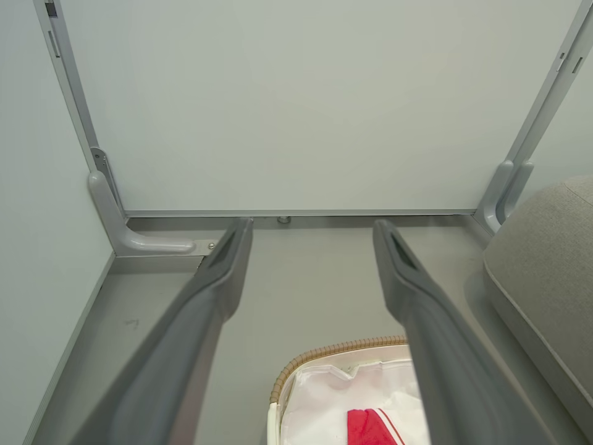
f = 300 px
Q1. I'd like to know how much farther pixel (557, 160) is than the basket at (334, 350) from where the camera is. (Unit: m)
A1. 0.368 m

Q2. Distance, pixel (557, 160) to the basket at (334, 350) (m)?
A2. 0.837 m

Q3. Tell me whether pixel (7, 95) is closer to the camera than pixel (172, 15). (Y/N)
A3. Y

Q4. So how far is pixel (76, 157) from pixel (369, 403) (m)?
A4. 0.592 m

Q5. How far is pixel (7, 95) away from pixel (208, 139) (m)?
A5. 0.336 m

